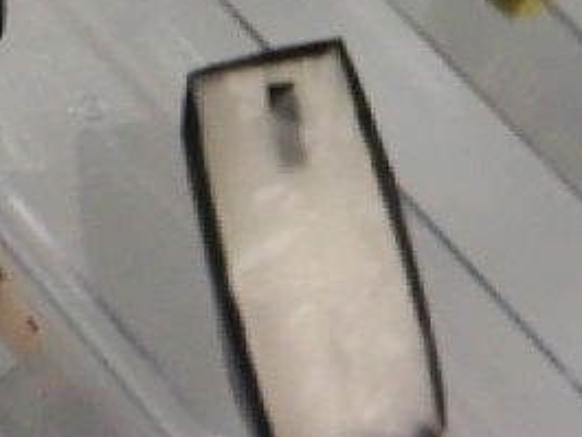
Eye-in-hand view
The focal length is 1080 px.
Seen from the camera, the spot at pixel x=251, y=214 lies at a depth of 138 mm.
From the camera's viewpoint, the farther of the spot at pixel x=77, y=75 and the spot at pixel x=244, y=378 is the spot at pixel x=77, y=75.
The camera sees the spot at pixel x=306, y=341 at a depth of 134 mm.
The distance separating the spot at pixel x=247, y=227 and the spot at pixel x=306, y=341 is roughly 16 mm.
Between the spot at pixel x=578, y=365 and the spot at pixel x=247, y=227, the more distant from the lens is the spot at pixel x=578, y=365.
Looking through the camera, the spot at pixel x=9, y=141 is about 291 mm away.
Measured in 3D, the distance from the spot at pixel x=244, y=378 to the spot at pixel x=9, y=141 is 176 mm.
